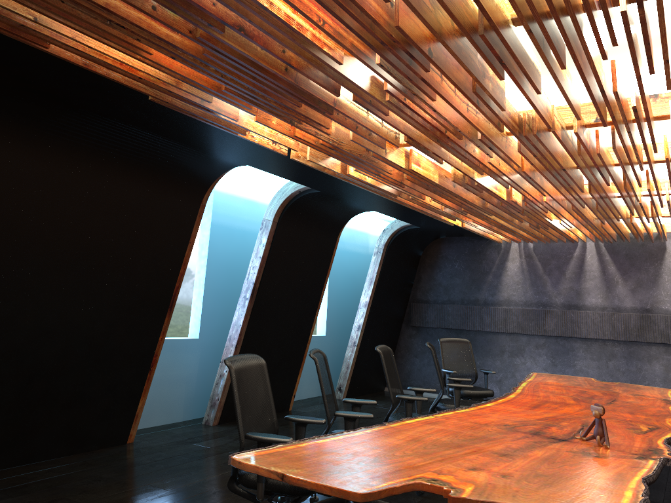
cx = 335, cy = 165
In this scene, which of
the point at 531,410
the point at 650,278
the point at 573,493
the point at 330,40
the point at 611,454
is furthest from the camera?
the point at 650,278

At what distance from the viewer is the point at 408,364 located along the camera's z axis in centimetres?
1136

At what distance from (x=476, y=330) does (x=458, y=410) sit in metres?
6.50

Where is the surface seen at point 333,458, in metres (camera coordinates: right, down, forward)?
(-0.01, 1.51, 2.96)

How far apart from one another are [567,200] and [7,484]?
611 centimetres

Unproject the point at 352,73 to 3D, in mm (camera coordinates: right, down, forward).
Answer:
(106, -558, 3497)

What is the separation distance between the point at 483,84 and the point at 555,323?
8.03 meters

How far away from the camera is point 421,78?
3372 mm

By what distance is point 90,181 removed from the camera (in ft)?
17.6

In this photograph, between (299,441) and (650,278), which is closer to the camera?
(299,441)

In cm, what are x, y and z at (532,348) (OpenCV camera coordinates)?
(351, 327, 1025)

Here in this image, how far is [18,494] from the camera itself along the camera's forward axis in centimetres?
455

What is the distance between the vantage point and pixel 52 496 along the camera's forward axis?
4564 millimetres

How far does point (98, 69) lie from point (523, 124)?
3027 millimetres

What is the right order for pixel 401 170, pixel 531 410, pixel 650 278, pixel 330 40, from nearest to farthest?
pixel 330 40 → pixel 531 410 → pixel 401 170 → pixel 650 278

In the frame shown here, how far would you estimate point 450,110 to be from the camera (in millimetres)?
4149

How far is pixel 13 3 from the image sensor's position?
2.86 meters

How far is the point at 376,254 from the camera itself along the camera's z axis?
10451mm

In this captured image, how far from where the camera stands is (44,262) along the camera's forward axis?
5124mm

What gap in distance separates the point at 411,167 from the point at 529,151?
118cm

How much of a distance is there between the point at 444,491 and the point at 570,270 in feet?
28.0

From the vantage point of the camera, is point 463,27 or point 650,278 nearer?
point 463,27

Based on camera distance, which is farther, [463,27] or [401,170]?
[401,170]
